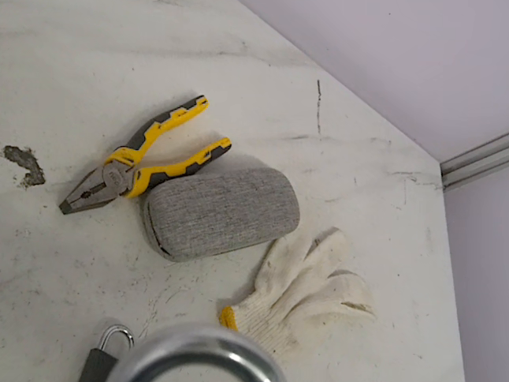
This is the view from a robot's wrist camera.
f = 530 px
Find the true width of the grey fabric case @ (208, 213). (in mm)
Probably around 58 mm.
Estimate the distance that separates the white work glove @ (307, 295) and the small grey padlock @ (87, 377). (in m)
Looks like 0.234 m.
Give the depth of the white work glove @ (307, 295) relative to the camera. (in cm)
Looks like 49.0 cm.
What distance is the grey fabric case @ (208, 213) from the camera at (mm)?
It's 399 mm away.
